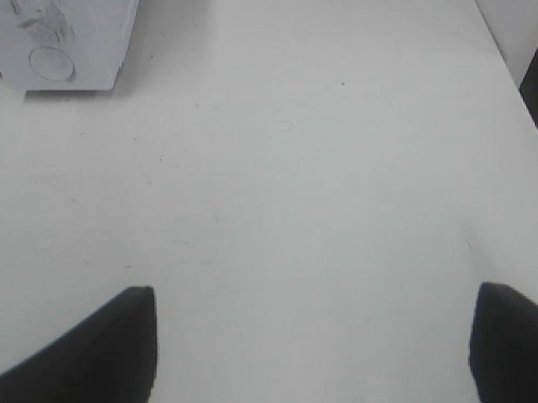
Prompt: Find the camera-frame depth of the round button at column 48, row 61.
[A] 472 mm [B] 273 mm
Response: A

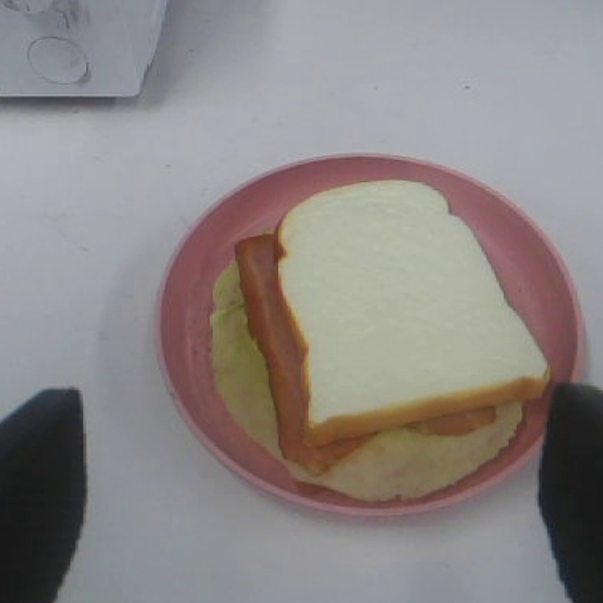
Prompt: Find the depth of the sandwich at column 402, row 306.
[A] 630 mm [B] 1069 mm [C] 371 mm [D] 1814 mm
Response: C

